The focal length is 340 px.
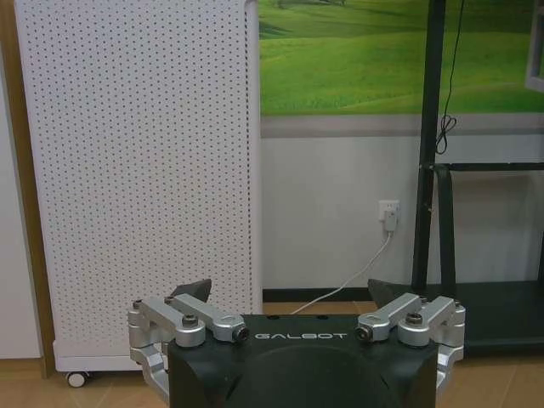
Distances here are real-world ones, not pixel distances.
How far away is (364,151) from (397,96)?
0.816ft

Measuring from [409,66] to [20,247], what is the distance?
4.705 ft

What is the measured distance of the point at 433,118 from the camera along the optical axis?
119.8cm

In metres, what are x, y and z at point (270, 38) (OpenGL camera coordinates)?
(-0.008, 0.649, -1.274)

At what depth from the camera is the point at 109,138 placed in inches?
32.17

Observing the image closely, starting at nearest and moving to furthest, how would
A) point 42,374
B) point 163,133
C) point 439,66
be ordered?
point 163,133 < point 42,374 < point 439,66

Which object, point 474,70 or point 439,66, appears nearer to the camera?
point 439,66

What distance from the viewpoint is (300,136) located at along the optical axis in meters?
1.34

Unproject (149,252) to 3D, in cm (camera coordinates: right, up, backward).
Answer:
(-32.0, -11.4, -86.4)

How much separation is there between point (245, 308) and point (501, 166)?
0.92 meters

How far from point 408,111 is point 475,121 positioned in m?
0.28

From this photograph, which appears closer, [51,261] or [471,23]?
[51,261]

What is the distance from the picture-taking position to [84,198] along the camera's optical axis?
2.761 feet

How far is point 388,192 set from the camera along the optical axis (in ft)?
4.52

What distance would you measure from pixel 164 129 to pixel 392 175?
3.071ft

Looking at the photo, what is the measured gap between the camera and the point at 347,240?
1410 mm

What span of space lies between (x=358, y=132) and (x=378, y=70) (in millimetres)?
245

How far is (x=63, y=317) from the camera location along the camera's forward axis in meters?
0.89

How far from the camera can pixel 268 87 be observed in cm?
130.3

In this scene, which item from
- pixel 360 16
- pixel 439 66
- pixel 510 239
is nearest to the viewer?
pixel 439 66

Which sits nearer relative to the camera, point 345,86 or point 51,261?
point 51,261

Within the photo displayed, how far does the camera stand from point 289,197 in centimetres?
137.8

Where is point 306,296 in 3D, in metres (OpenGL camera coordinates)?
(0.145, -0.379, -1.439)
